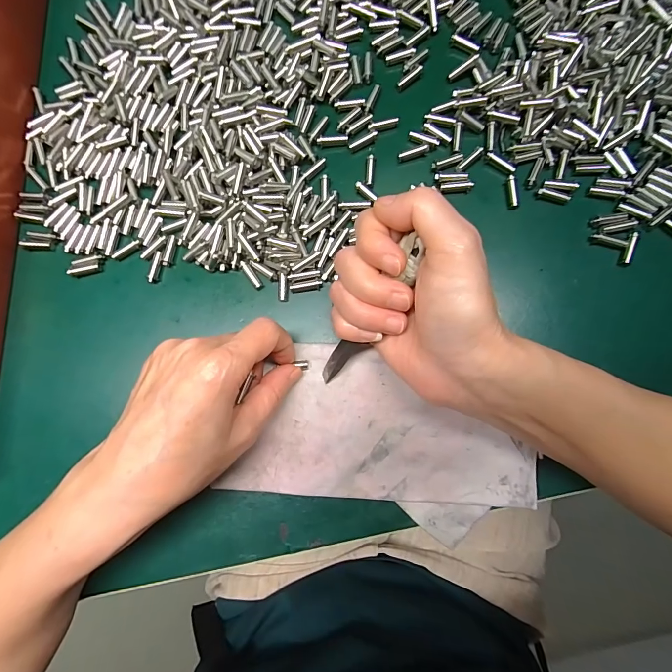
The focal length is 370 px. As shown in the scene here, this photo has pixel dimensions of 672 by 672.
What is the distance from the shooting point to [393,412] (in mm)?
226

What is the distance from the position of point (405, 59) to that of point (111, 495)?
1.028ft

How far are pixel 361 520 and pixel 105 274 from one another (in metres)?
0.230

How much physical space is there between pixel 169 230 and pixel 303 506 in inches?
7.80

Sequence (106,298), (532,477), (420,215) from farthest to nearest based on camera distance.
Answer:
(106,298) > (532,477) > (420,215)

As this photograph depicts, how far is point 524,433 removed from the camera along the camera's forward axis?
179mm

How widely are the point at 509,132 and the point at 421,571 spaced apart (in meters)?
0.391

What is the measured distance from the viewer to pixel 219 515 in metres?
0.225

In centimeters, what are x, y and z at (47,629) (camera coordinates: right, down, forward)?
(-14.7, 15.0, 18.9)

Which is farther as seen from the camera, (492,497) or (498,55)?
(498,55)

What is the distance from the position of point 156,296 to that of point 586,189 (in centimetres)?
28.8

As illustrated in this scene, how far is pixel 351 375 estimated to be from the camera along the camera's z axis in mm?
230

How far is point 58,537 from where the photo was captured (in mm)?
163

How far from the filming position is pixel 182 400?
170 millimetres

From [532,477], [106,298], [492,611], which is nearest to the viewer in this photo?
[532,477]

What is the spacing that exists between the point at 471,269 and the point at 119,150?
0.824 ft

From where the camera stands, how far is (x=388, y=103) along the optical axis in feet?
0.837

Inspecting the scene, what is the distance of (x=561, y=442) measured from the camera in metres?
0.175

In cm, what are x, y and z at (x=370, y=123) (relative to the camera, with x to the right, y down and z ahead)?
(2.3, -14.3, 24.8)

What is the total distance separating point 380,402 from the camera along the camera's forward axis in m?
0.227

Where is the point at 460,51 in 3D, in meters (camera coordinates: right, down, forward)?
(0.086, -0.196, 0.254)

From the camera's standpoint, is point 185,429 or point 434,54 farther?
point 434,54

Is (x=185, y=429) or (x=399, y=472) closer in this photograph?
(x=185, y=429)
